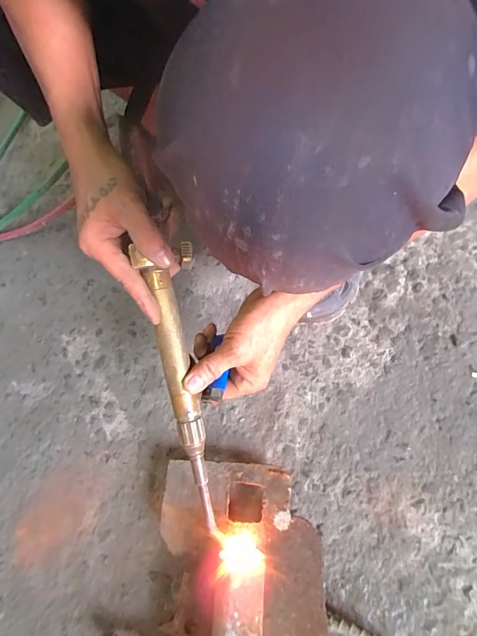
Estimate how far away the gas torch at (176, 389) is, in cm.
34.6
